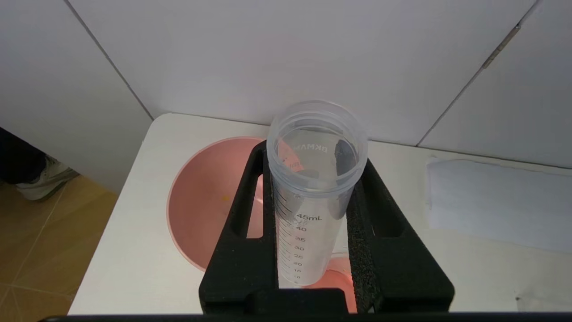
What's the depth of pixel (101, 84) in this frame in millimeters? Approximately 390mm.
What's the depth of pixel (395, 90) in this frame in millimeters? Approximately 318mm.
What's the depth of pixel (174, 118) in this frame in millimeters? Approximately 429mm.
